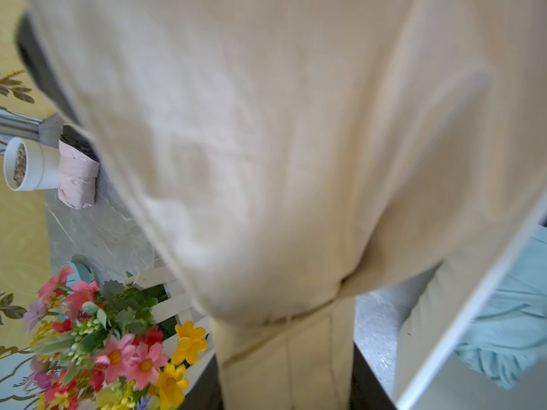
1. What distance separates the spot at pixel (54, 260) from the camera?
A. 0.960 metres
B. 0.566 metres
B
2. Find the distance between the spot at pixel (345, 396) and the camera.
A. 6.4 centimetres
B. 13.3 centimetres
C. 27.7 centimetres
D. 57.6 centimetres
A
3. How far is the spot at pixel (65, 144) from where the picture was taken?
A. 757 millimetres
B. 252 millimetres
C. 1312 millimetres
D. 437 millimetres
D
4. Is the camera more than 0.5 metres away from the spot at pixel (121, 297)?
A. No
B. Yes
A
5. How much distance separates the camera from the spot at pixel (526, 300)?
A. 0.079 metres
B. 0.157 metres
B
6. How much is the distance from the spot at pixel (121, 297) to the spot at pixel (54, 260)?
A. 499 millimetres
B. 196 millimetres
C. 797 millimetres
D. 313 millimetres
A
